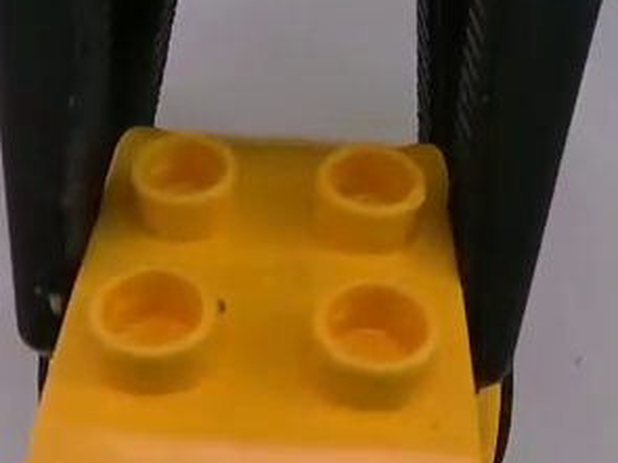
How do the spot at pixel (524, 218) and the spot at pixel (522, 344) compare, which is closer to the camera?
The closer one is the spot at pixel (524, 218).
Range to the spot at pixel (298, 273)? (in inches) Round it.
The camera is 3 in from the spot at pixel (298, 273).
what is distance of the spot at pixel (168, 74) to the camera
(in inches) Round it.
The spot at pixel (168, 74) sits about 8 in away.
Depth estimate for the spot at pixel (478, 143), please. (in inches) Round it.
That's 3 in.
Distance, the spot at pixel (434, 357) to the spot at pixel (168, 74)? (in inches) Round it.
Close to 6 in.
Could you check if the spot at pixel (225, 367) is closer to the camera than 1 in? (Y/N)
N.
